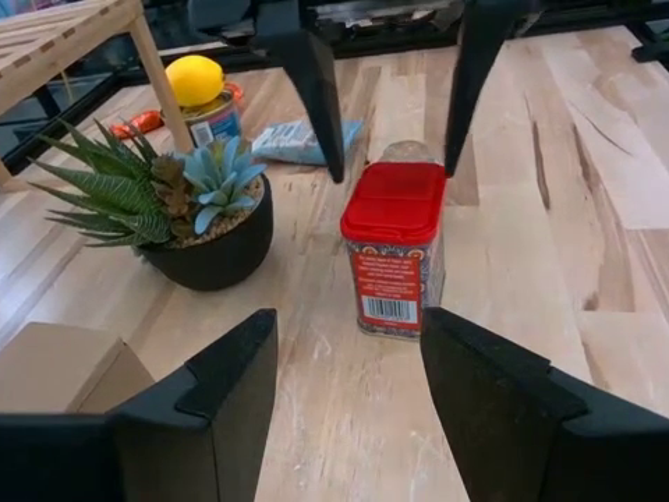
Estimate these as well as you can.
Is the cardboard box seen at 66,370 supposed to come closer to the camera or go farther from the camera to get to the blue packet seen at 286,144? farther
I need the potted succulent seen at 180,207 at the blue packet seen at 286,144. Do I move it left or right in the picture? right
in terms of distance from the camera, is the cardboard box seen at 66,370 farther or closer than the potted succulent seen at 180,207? closer
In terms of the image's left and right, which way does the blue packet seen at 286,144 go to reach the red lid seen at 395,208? right
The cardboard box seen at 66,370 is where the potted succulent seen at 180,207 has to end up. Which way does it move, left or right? left
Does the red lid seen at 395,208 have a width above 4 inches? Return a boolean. false
